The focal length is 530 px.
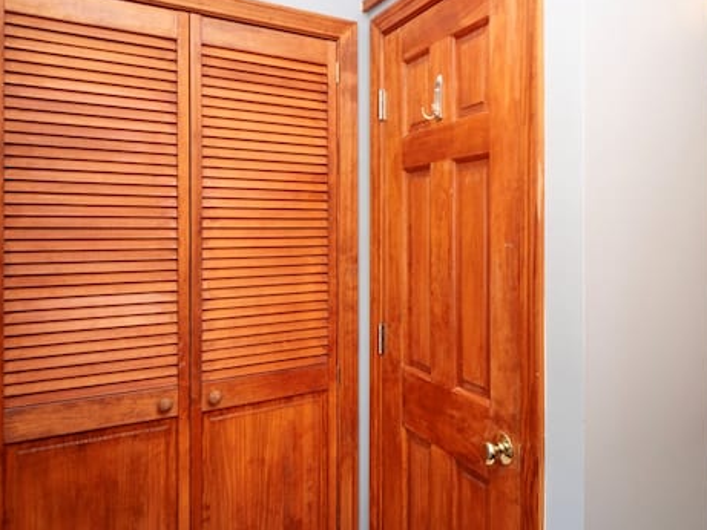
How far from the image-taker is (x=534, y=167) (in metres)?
1.07

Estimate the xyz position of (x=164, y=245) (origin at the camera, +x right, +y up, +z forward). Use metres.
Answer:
(-0.49, 0.05, 1.47)

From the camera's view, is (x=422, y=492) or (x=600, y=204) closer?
(x=600, y=204)

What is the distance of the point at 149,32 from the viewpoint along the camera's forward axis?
1450 millimetres

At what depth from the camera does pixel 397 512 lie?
1590mm

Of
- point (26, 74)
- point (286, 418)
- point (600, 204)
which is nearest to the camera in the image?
point (600, 204)

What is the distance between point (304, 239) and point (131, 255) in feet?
1.54

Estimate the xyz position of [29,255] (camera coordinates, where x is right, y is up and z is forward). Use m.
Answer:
(-0.76, 0.02, 1.36)

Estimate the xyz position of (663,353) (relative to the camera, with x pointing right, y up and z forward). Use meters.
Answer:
(0.64, -0.18, 1.05)

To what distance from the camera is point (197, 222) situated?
58.8 inches

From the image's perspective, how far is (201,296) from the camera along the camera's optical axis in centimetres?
150

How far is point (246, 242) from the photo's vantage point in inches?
61.4

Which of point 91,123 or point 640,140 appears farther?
point 91,123

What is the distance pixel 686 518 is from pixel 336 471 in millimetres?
983

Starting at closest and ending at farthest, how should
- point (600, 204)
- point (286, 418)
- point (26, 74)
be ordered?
1. point (600, 204)
2. point (26, 74)
3. point (286, 418)

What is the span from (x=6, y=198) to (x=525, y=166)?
119cm

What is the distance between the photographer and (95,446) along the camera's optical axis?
4.68ft

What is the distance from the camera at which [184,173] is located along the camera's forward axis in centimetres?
148

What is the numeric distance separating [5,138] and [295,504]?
1.23 metres

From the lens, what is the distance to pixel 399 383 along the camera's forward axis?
1.58 meters

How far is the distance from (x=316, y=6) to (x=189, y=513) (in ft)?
4.91

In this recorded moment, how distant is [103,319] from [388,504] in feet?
3.21
